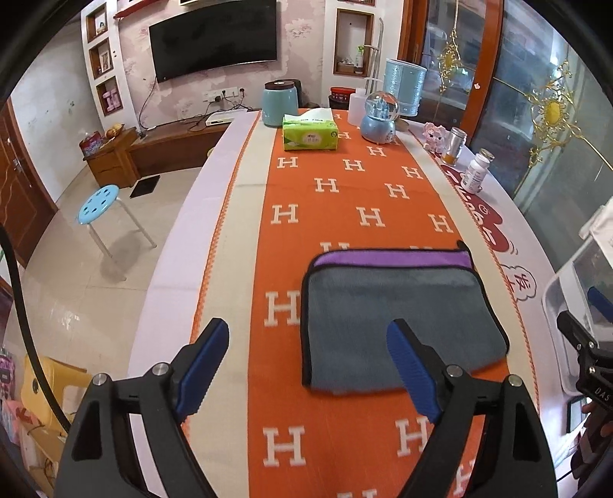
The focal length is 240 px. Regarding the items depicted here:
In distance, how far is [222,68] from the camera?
4.719ft

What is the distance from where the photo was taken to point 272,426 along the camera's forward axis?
21.0 centimetres

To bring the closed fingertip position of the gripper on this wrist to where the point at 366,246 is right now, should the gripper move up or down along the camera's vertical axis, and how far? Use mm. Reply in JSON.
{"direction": "up", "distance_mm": 54}

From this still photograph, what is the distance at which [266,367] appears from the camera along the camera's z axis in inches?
9.97

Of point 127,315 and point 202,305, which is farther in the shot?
point 127,315

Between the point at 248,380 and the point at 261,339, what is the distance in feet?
0.180

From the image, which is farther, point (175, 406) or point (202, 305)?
point (202, 305)

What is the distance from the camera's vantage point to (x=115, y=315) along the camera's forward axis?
1.037m

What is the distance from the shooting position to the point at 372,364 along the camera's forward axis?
23.8cm

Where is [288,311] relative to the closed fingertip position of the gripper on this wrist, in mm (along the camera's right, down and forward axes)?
(-21, 33, 168)

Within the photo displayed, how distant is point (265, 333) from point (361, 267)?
16.1 cm

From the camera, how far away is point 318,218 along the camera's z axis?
15.70 inches

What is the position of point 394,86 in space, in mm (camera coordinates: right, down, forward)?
(282, -542, 554)

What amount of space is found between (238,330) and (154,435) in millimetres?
246

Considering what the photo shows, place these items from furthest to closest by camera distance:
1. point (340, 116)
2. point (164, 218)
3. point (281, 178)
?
point (164, 218) → point (340, 116) → point (281, 178)

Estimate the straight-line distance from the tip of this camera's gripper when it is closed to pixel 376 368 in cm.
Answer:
15.8

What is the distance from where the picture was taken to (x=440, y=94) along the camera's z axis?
902mm

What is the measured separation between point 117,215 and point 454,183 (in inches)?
88.68

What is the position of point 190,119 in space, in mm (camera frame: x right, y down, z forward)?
(-1076, -1320, 1747)

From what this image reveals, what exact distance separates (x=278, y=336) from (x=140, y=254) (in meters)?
1.487

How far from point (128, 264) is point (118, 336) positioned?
501mm

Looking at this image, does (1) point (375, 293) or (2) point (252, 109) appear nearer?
(1) point (375, 293)

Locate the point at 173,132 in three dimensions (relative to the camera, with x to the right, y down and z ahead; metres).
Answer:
(-1.146, -1.105, 1.600)

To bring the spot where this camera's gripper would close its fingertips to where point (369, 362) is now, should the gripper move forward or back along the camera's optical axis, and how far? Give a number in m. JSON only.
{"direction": "forward", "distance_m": 0.109}

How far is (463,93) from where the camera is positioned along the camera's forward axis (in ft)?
3.418

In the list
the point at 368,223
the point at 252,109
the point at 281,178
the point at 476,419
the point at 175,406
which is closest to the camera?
the point at 175,406

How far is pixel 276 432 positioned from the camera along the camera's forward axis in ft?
0.677
